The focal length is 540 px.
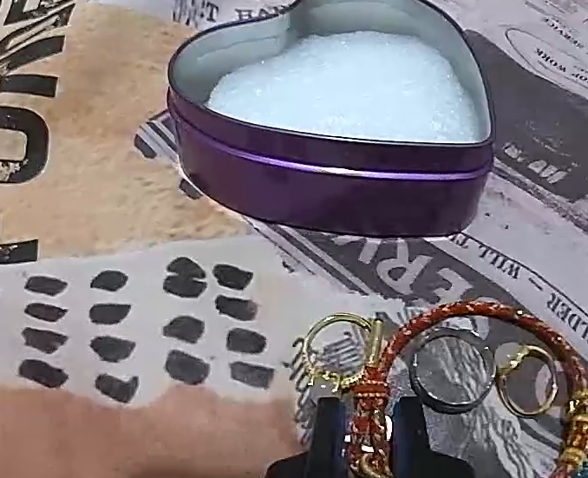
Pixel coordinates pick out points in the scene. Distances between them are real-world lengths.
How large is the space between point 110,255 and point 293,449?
2.93 inches

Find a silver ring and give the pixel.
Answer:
[453, 381]

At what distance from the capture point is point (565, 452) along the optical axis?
113 mm

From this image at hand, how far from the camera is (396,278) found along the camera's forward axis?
0.146 meters

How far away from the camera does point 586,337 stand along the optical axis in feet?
0.436

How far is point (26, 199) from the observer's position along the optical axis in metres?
0.154

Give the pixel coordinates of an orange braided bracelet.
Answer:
(462, 317)

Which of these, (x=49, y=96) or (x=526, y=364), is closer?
(x=526, y=364)

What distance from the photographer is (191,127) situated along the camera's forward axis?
148 mm

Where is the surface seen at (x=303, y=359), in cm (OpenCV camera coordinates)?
(0.2, 3.0, 13.1)

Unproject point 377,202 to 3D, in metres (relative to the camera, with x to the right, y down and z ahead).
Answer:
(0.023, -0.010, 0.145)

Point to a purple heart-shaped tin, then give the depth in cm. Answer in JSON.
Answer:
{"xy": [336, 174], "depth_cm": 14.0}

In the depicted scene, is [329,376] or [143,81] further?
[143,81]

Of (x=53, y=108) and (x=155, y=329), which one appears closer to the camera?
(x=155, y=329)

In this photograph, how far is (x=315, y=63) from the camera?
0.173m

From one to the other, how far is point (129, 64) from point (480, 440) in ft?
0.573

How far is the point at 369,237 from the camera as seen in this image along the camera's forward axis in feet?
0.507

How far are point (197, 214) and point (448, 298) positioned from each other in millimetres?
78

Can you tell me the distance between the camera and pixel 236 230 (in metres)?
0.157

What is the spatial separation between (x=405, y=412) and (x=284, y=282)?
52 mm
